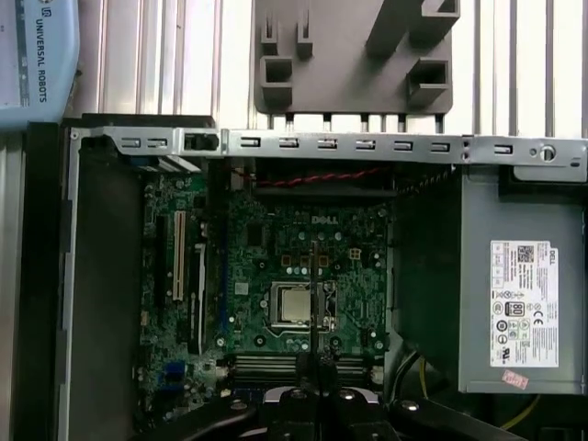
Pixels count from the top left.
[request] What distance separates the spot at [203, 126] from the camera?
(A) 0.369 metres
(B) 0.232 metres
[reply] (B)
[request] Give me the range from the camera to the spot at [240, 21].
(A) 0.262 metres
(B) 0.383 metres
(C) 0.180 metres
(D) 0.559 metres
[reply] (B)
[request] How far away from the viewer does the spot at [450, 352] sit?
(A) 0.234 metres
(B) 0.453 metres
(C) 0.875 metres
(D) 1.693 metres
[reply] (A)
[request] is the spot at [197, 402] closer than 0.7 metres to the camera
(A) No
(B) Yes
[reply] (B)
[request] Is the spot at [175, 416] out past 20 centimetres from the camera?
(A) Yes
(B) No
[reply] (A)
